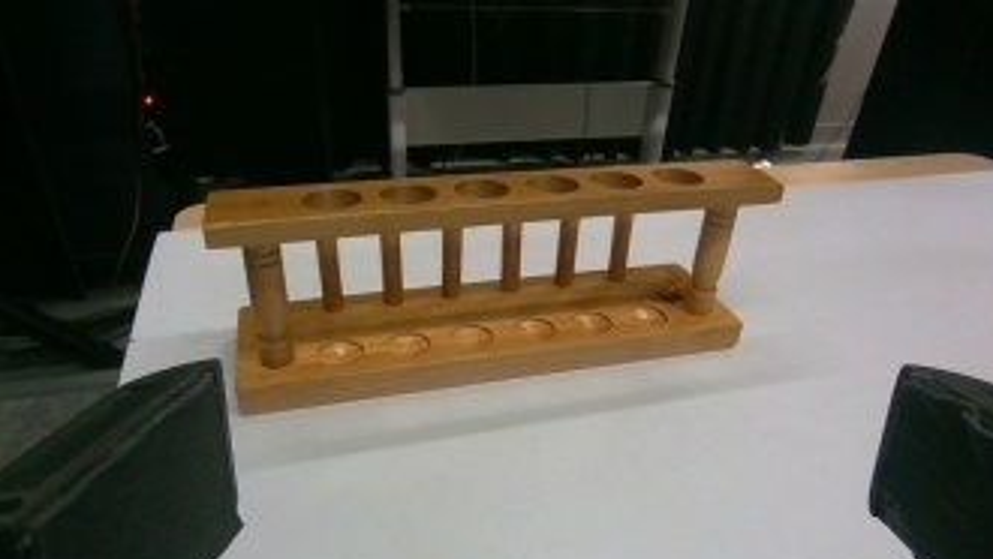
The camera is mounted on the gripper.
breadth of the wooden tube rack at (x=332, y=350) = 3.5 inches
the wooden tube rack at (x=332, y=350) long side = 8.4 inches
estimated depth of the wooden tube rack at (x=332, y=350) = 11.6 inches
